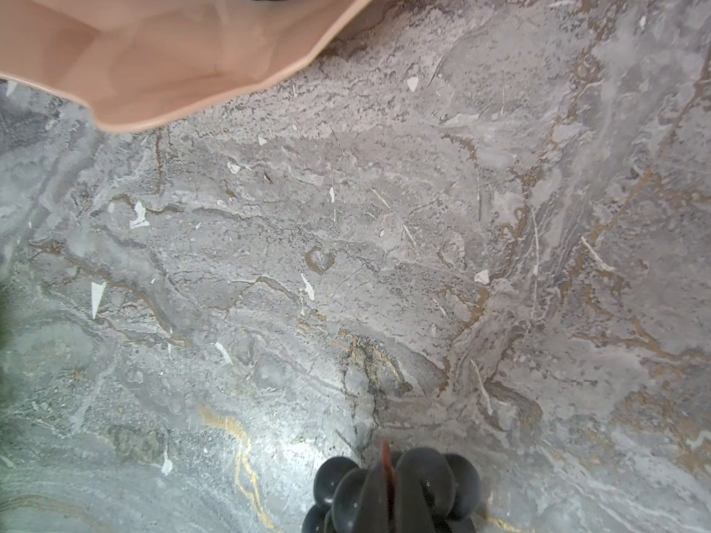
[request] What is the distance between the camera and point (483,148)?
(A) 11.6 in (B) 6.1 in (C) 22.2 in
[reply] B
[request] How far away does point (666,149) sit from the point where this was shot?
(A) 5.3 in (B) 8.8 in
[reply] A
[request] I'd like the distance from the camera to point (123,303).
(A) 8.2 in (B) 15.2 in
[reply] A
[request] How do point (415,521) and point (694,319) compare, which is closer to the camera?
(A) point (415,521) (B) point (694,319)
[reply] A
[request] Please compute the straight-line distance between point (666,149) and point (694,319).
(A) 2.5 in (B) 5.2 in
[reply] A
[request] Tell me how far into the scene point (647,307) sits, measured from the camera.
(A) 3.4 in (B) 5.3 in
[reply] B
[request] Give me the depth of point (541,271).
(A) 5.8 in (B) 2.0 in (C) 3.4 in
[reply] A
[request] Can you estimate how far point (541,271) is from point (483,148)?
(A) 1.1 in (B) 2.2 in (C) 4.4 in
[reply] B
